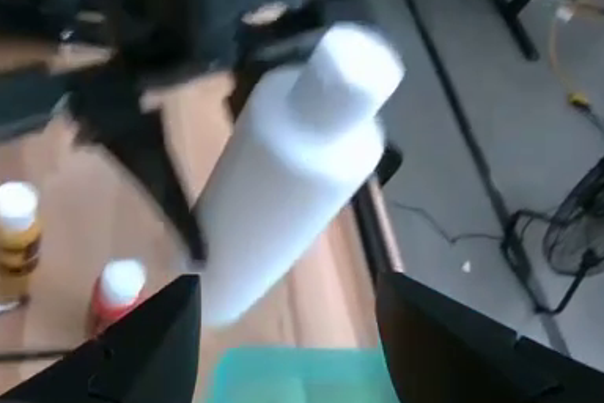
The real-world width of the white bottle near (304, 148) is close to five centimetres.
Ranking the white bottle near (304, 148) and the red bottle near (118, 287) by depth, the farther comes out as the red bottle.
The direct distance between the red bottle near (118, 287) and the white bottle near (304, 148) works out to twenty centimetres.
